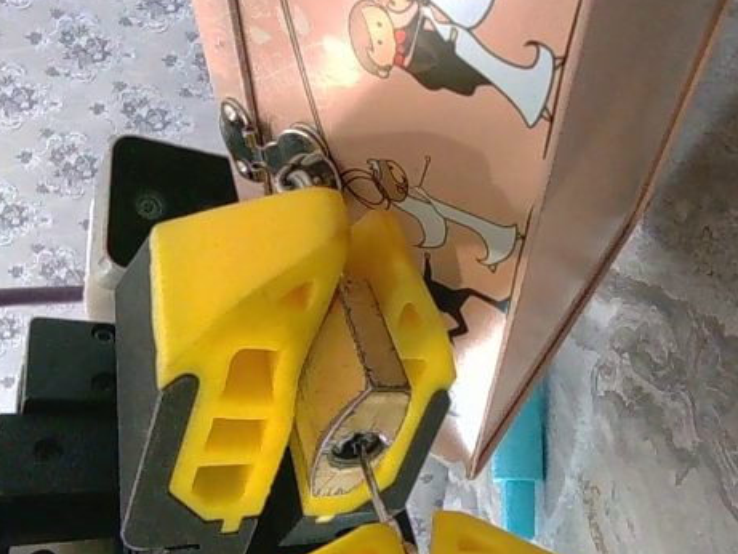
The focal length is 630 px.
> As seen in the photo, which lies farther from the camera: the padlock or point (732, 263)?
Point (732, 263).
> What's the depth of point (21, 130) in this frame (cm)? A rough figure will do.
About 65 centimetres.
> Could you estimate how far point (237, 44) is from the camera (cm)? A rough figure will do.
About 13 centimetres.
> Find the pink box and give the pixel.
(533, 122)
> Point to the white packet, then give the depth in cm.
I can't answer that: there isn't a white packet in the photo.
